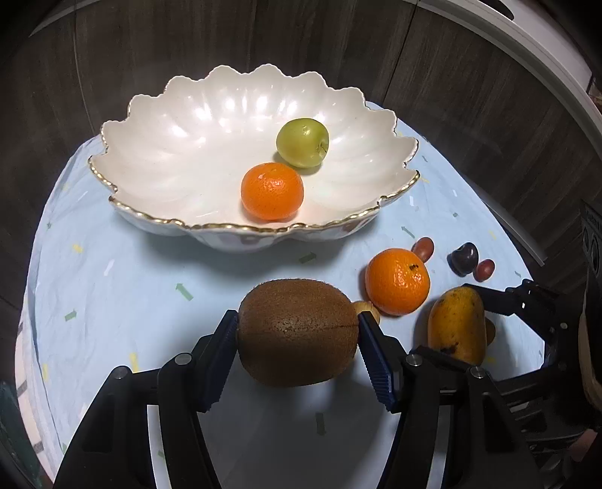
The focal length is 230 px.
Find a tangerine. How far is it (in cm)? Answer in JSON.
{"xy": [270, 187], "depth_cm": 14.4}
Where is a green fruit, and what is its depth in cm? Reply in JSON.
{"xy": [301, 141], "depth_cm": 17.6}
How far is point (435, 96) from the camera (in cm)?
31.2
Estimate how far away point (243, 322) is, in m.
0.095
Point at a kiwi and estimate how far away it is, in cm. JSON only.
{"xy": [297, 326], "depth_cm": 8.9}
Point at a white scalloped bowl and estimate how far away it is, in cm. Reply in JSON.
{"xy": [174, 163], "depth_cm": 19.1}
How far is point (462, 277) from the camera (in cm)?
17.8
